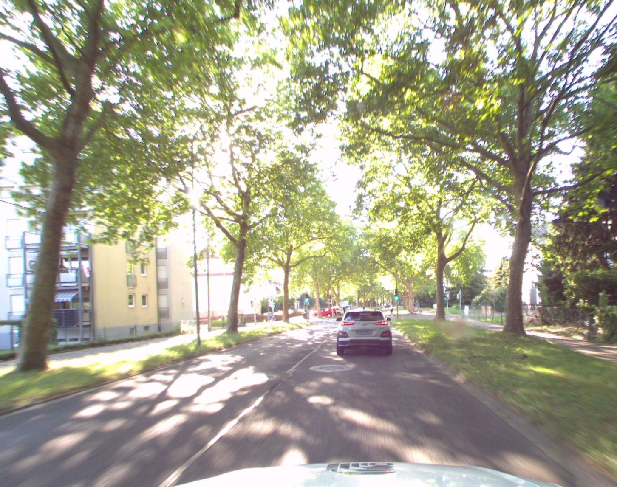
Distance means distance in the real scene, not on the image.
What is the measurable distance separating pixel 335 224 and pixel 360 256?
742 inches

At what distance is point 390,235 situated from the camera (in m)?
38.2

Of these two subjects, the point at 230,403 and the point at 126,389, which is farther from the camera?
the point at 126,389

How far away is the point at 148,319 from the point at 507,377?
35.7 m

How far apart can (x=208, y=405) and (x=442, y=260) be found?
2676cm

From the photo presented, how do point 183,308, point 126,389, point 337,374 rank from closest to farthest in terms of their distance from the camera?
point 126,389 < point 337,374 < point 183,308

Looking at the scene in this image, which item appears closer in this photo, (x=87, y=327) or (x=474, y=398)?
(x=474, y=398)

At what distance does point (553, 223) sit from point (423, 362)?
22247 millimetres

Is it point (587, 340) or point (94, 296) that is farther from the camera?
point (94, 296)

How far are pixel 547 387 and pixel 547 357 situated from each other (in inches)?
161

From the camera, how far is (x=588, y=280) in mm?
17781

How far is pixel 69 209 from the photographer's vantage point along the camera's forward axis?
1091 centimetres

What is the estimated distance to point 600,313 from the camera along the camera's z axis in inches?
655

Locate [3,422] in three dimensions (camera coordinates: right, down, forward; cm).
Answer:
(-431, 255, 609)

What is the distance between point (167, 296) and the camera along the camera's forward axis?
39.8 metres

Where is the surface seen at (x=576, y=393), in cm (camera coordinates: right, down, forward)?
(391, 213, 535)

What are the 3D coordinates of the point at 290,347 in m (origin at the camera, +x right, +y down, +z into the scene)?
(-0.70, 4.19, 16.60)

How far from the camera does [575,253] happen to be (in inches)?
1023

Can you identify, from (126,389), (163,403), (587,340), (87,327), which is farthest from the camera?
(87,327)

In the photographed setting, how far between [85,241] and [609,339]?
2125 cm

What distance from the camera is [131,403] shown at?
7.02 metres

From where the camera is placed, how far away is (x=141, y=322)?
3670 centimetres

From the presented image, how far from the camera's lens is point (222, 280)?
66.2 meters
